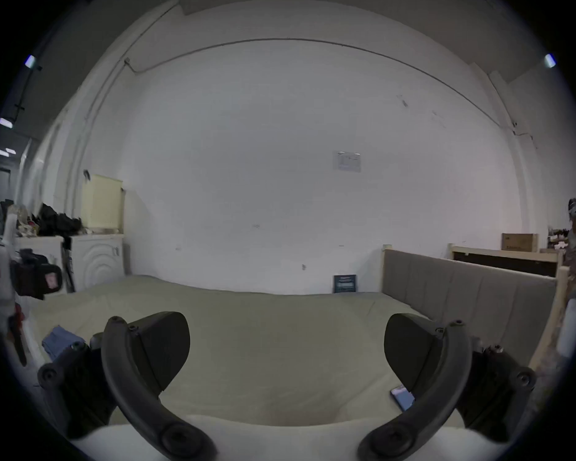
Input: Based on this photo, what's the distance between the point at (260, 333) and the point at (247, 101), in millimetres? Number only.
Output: 1672
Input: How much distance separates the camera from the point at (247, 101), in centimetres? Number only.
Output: 123.4
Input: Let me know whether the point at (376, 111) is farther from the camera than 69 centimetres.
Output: Yep.
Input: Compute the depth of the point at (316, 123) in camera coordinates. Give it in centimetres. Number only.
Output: 123.6
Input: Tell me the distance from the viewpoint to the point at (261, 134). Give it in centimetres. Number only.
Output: 123.4
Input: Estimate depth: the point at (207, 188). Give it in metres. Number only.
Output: 1.230
